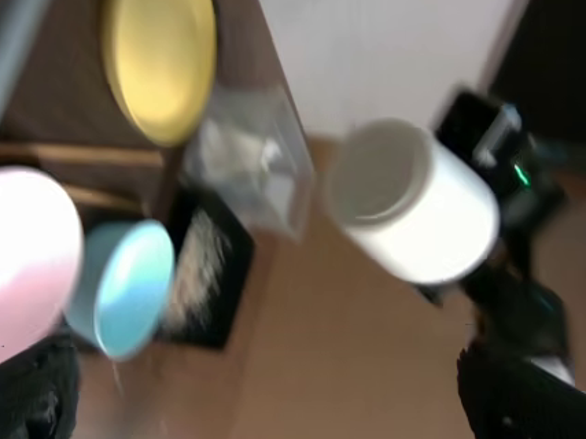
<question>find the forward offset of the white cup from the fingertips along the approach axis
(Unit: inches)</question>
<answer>about 4.1 inches</answer>
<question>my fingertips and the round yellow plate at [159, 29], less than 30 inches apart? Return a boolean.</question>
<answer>true</answer>
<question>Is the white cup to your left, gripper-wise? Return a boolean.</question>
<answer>false</answer>
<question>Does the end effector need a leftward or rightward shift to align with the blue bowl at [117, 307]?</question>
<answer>left</answer>
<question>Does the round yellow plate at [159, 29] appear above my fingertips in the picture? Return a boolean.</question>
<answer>true</answer>
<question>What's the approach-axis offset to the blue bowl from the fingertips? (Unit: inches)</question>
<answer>about 10.7 inches</answer>
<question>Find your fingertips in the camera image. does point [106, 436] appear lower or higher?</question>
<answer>lower</answer>
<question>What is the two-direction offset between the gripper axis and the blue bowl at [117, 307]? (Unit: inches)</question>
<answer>5.9 inches to the left, 8.4 inches down</answer>
